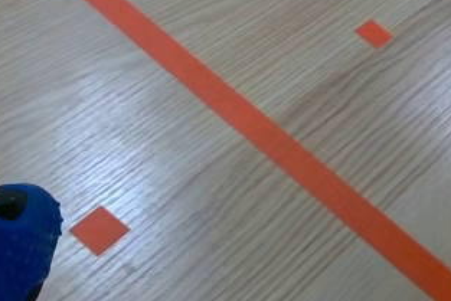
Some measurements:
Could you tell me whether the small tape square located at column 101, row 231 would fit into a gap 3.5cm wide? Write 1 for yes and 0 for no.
1
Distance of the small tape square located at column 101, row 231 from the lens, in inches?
10.3
